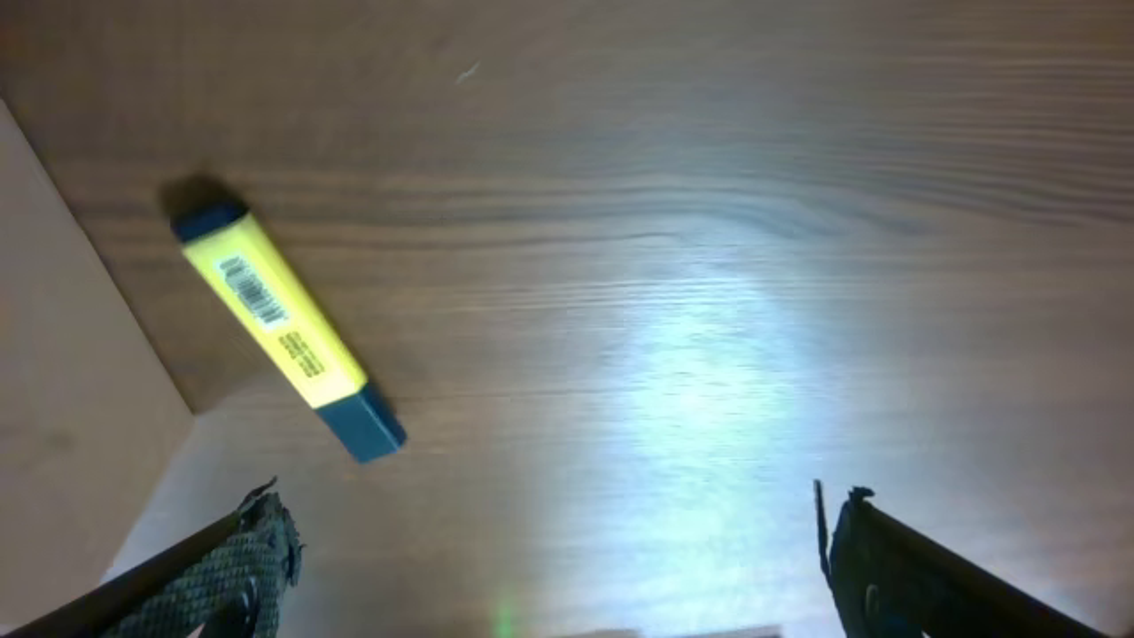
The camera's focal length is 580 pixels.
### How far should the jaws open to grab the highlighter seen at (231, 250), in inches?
Approximately 1.0 in

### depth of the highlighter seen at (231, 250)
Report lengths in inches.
Approximately 7.5 in

